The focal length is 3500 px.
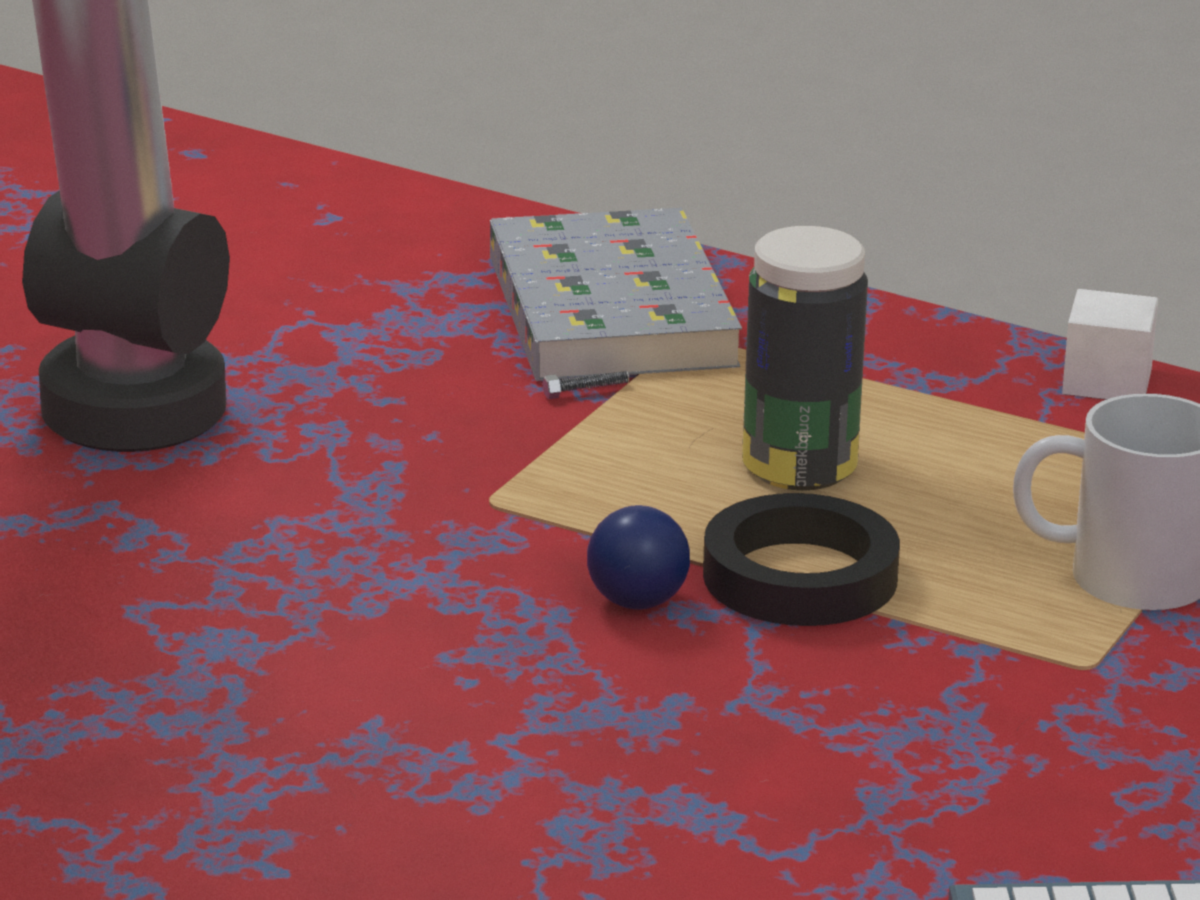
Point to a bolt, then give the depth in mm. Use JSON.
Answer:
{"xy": [579, 383], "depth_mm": 2143}

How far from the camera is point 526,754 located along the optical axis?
178.7 cm

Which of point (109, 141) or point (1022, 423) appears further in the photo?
point (1022, 423)

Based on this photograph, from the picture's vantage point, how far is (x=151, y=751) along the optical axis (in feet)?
5.853

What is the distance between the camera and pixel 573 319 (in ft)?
7.149

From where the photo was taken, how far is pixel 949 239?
445.0cm

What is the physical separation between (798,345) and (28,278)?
1.492ft

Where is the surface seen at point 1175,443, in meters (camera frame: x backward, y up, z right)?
(-1.953, 0.004, 0.321)

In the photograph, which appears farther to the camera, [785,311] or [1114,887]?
[785,311]

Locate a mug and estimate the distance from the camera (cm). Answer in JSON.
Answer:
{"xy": [1129, 501], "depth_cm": 189.7}

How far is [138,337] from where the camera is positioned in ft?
6.733

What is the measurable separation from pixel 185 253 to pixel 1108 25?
329.6 cm

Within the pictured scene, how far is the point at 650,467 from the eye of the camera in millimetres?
2064

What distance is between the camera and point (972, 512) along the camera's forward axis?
2020 millimetres

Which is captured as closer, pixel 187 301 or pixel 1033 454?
pixel 1033 454

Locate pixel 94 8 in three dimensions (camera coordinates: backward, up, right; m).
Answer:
(-1.945, 0.245, -0.281)

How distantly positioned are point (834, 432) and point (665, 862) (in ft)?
1.300

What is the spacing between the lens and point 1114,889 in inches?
65.28

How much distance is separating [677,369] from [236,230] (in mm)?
361
